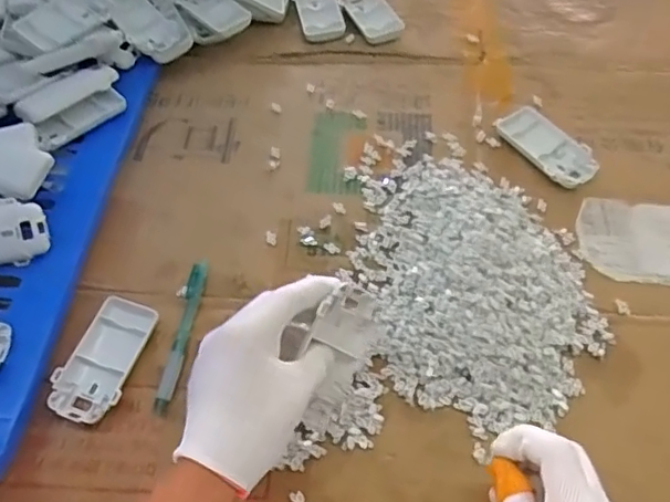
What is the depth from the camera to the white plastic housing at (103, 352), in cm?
48.9
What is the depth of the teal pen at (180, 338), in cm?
50.6
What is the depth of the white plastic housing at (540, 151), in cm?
59.3
